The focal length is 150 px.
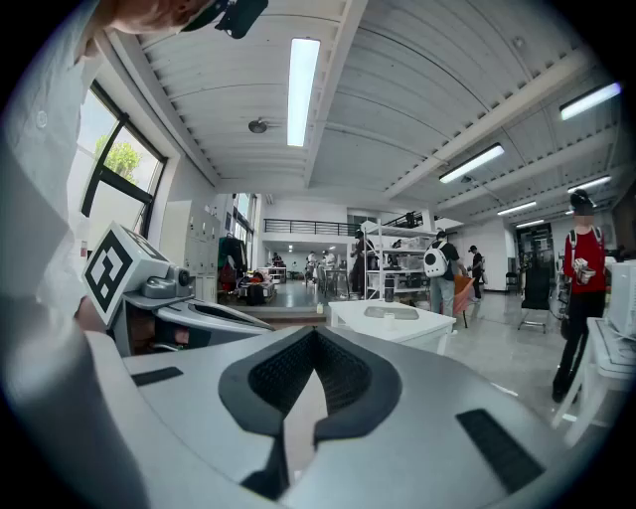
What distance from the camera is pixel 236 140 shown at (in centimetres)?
181.0

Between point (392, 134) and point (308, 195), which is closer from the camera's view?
point (392, 134)

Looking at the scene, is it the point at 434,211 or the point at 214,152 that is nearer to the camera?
the point at 214,152

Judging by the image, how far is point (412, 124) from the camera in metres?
1.432

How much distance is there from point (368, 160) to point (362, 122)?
0.831 m

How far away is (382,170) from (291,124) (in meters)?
1.999

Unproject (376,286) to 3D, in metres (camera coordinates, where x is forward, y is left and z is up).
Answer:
(2.933, -1.195, -0.706)

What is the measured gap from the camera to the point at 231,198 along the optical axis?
145.37 inches

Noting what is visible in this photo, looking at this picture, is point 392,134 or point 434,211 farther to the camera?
point 434,211

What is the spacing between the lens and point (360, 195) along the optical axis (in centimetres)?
326.4

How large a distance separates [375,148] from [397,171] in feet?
2.748

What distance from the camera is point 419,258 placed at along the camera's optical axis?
9.907 ft

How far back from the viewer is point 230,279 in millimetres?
2869

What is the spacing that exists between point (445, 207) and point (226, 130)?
5.228 meters

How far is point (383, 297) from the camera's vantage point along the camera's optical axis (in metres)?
2.547

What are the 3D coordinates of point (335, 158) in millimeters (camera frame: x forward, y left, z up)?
(2355, -305, 1623)

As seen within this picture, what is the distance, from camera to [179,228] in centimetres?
144.2

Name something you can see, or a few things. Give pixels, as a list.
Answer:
- dish (397,312)
